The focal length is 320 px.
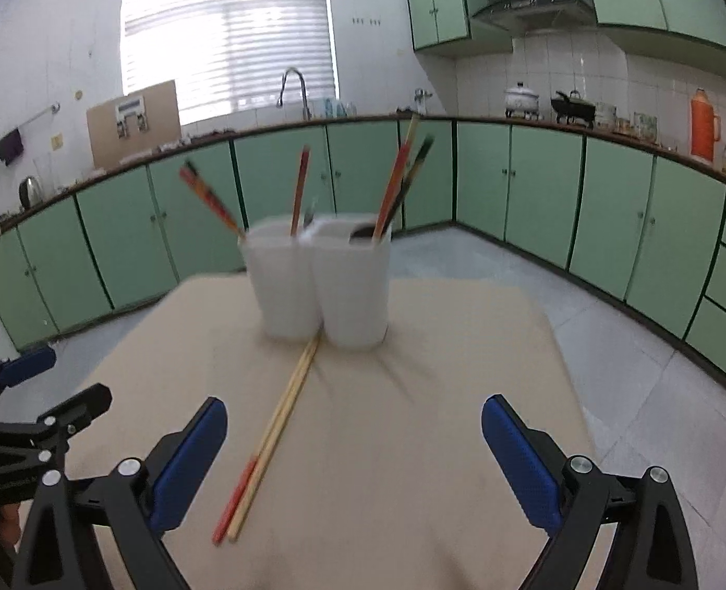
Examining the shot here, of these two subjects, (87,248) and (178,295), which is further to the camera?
(87,248)

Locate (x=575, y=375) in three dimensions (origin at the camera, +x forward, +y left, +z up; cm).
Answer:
(89.0, -72.2, -26.5)

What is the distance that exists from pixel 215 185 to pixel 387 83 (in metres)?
1.530

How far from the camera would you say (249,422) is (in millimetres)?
253

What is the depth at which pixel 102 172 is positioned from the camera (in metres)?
1.086

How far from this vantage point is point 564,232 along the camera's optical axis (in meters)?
1.367

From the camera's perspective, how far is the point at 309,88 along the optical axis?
6.004 feet

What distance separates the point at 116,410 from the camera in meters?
0.254

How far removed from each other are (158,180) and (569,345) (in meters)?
1.915

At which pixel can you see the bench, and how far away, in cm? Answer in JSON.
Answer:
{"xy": [406, 474], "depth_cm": 20.4}

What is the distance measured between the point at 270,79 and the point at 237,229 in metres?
2.005

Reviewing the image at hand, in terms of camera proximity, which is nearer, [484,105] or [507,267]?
[507,267]

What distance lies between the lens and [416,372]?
298mm

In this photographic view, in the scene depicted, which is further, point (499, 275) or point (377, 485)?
point (499, 275)

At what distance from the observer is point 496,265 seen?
1.610 meters

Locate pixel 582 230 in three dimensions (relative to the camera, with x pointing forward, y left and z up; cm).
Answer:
(125.7, -105.7, 31.8)

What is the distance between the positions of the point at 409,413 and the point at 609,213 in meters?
1.435

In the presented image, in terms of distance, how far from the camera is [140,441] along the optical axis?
22.3 cm
